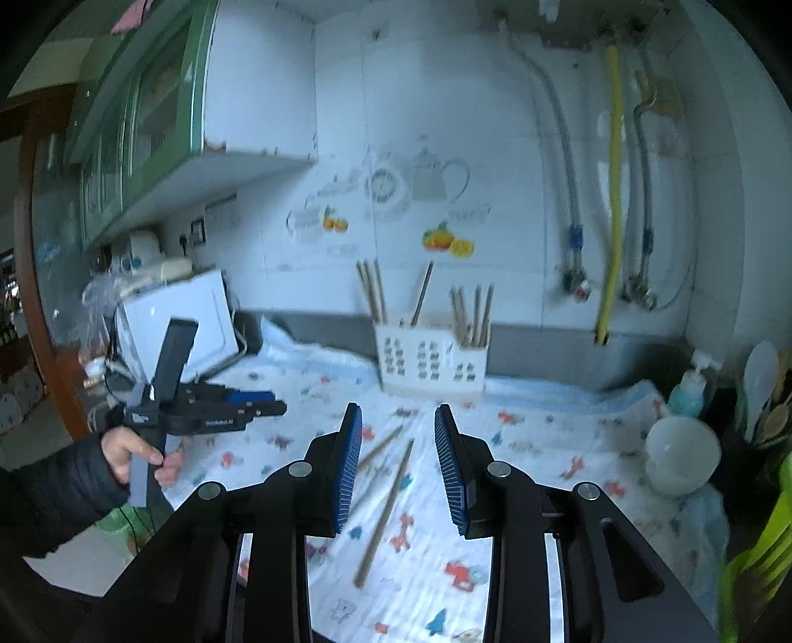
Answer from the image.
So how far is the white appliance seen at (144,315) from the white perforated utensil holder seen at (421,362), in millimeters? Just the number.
612
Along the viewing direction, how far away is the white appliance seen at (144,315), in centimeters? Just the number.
51
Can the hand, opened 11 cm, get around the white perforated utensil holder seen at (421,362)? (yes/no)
No
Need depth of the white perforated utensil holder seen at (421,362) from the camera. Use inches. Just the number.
20
